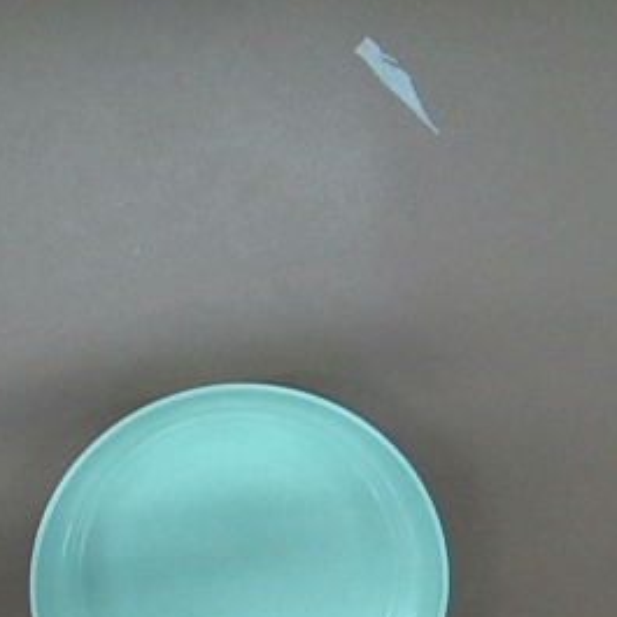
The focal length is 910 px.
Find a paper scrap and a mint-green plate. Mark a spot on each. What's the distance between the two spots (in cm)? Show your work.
Paper scrap: at (369, 52), depth ≈ 41.2 cm
Mint-green plate: at (240, 571), depth ≈ 44.8 cm
Offset in the image plane ≈ 25.1 cm
Depth offset = 44.8 - 41.2 = 3.6 cm
Distance = √(offset in the image plane² + depth offset²) = √(25.1² + 3.6²) = 25.4 cm
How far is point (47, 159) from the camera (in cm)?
41.6
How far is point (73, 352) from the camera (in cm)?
43.1
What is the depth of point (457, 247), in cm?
42.8
